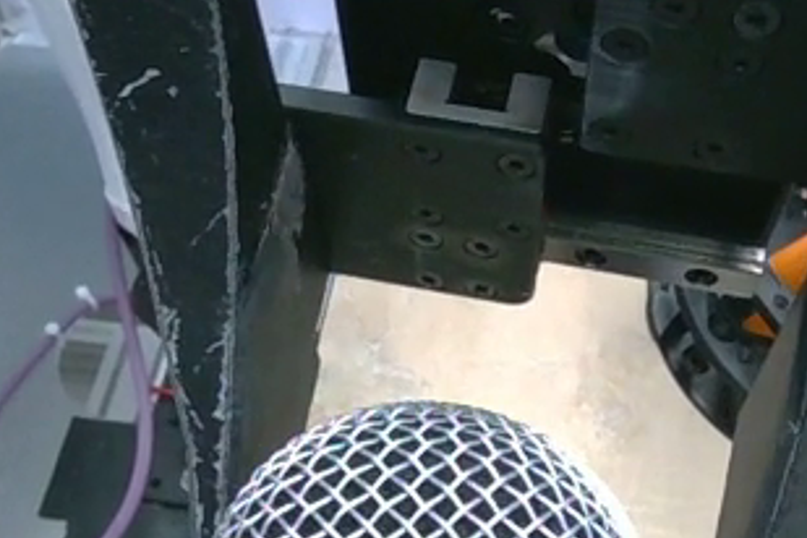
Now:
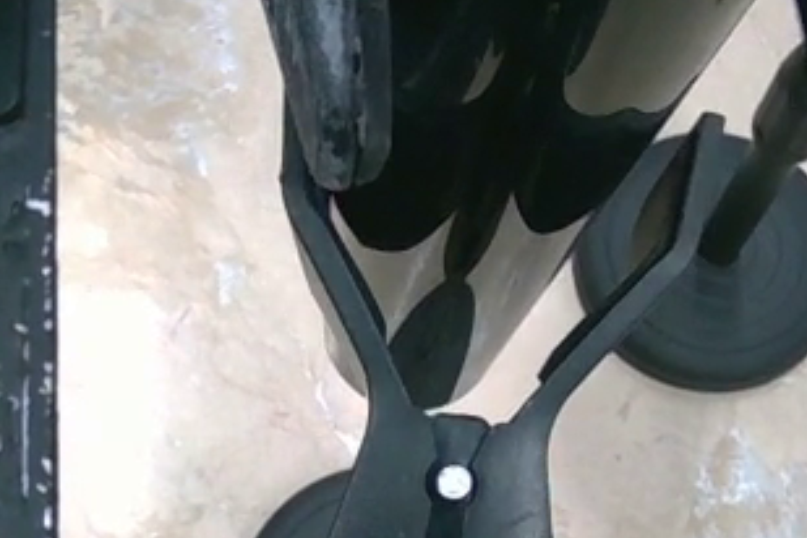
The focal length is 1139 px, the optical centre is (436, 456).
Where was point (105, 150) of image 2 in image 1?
out of view
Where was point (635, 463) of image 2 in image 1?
out of view
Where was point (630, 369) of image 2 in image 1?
out of view
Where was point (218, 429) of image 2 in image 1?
out of view
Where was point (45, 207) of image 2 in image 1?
out of view
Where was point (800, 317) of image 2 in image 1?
out of view
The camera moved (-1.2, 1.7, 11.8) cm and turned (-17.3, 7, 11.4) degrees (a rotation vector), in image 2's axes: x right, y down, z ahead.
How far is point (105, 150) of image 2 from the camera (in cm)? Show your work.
Same point in image 1: out of view, so can't triangulate
Estimated depth ~ 47.7 cm
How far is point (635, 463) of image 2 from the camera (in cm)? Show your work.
Same point in image 1: out of view, so can't triangulate
Estimated depth ~ 45.0 cm
